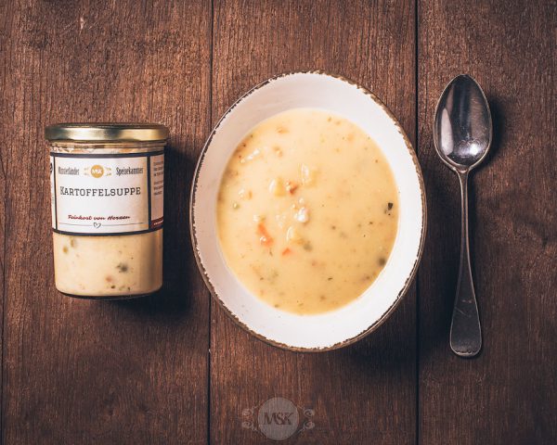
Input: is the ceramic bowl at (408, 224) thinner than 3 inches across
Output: nope
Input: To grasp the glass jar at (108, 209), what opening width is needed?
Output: about 2.9 inches
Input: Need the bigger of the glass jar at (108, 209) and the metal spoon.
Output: the metal spoon
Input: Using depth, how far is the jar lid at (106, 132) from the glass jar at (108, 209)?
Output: about 2.0 inches
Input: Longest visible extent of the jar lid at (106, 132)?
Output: about 3.2 inches
